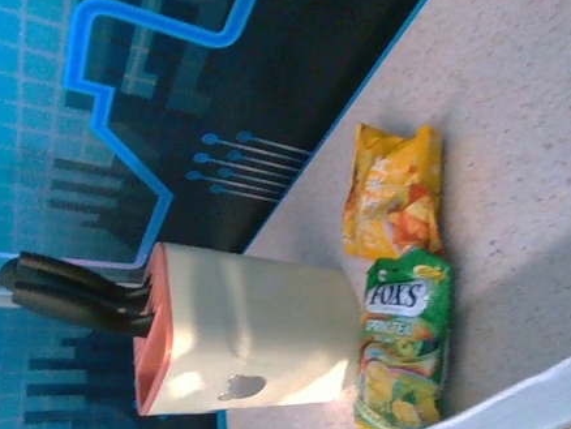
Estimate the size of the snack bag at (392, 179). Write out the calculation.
True span ≈ 10.8 cm
Endpoints: (392, 136), (392, 256)
Span in the image = 256 − 136 = 120 px
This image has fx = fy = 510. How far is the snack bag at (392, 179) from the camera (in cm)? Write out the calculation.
Depth = focal length × true span ÷ span in the image = 510 × 10.8 ÷ 120 = 45.9 cm
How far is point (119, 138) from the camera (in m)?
0.614
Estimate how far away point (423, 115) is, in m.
0.468
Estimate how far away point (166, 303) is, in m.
0.427
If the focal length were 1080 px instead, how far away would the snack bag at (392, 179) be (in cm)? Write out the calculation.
Depth = focal length × true span ÷ span in the image = 1080 × 10.8 ÷ 120 = 97.2 cm
